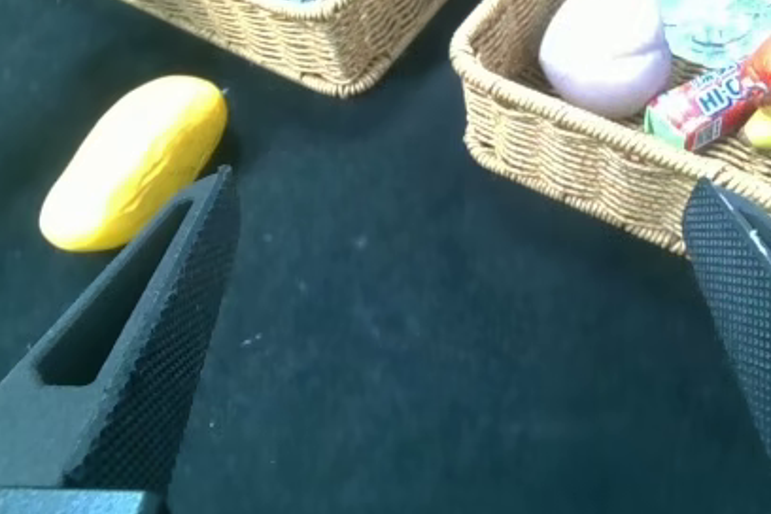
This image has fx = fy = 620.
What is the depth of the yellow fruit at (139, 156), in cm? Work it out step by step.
Physical size ~ 12.1 cm
Endpoints: (52, 243), (213, 83)
Apparent size = sqrt((213 - 52)**2 + (243 - 83)**2) = 227 px
Distance = focal length * physical size / apparent size = 620 * 12.1 / 227 = 33.0 cm
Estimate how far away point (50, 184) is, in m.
0.380
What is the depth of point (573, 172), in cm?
28.6
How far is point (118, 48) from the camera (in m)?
0.437
